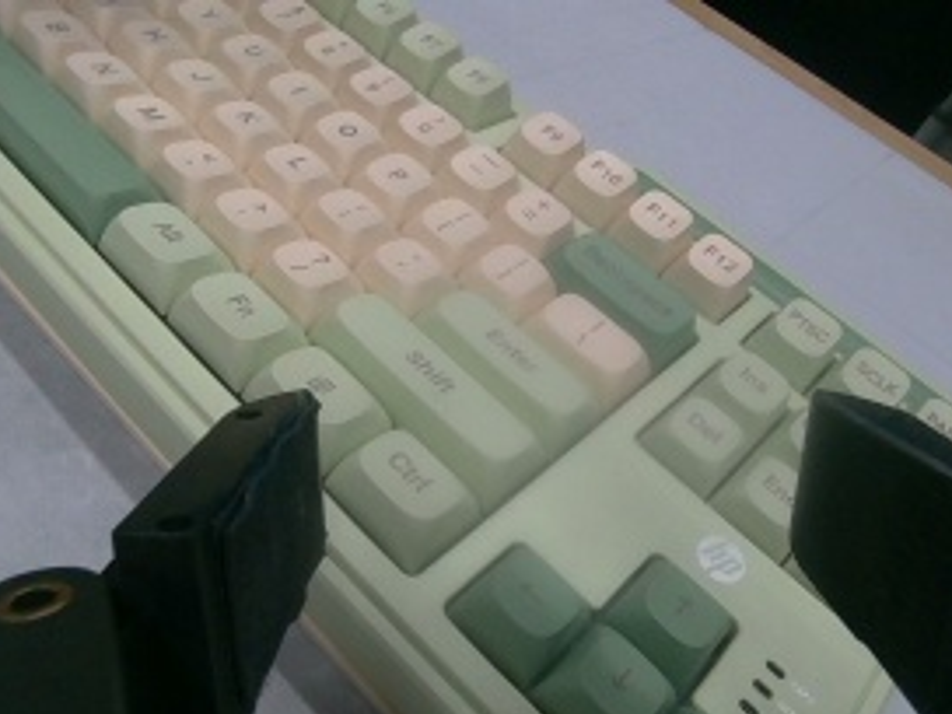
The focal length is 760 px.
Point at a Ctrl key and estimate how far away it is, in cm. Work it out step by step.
Location: (404, 498)
Opposite edges: (358, 451), (450, 542)
Size in pixels = √((450 − 358)² + (542 − 451)²) = 129 px
Physical size ≈ 2.2 cm
Distance = focal length × physical size ÷ size in pixels = 760 × 2.2 ÷ 129 = 13.0 cm
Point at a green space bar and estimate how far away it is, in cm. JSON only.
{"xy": [75, 166], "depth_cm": 15.4}
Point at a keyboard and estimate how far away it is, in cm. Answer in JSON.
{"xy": [271, 201], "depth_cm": 16.4}
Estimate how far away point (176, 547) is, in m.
0.065
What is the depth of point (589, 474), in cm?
14.9
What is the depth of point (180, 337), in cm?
14.7
